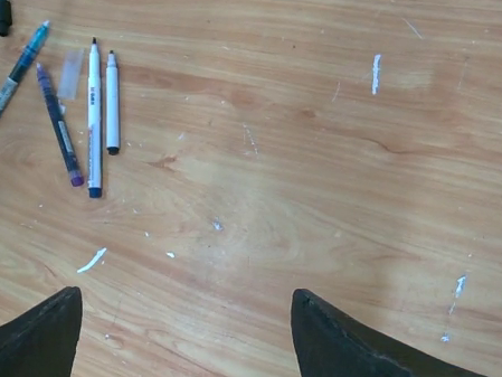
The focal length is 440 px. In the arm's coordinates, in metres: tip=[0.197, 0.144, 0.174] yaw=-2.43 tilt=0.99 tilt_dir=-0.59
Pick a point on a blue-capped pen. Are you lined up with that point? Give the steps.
Blue-capped pen: pixel (37, 41)
Where the gripper would land if lowered straight down: (270, 284)
Offset right in the picture ≈ -0.203 m
Offset up in the picture ≈ 0.213 m
Picture right, in the arm's axes = (cos(yaw), sin(yaw)) = (cos(-2.43), sin(-2.43)) = (-0.757, -0.653)
Picture up, in the arm's axes = (-sin(yaw), cos(yaw)) = (0.653, -0.757)
Move = offset right × picture right + offset up × picture up = -0.203 × (-0.757, -0.653) + 0.213 × (0.653, -0.757) = (0.293, -0.029) m
Target = tip + move = (0.197, 0.144) + (0.293, -0.029) = (0.490, 0.115) m
Length of the move = √(0.293² + (-0.029)²) = 0.294 m
Lined up (within 0.02 m)? 0.294 ≥ 0.02, so no
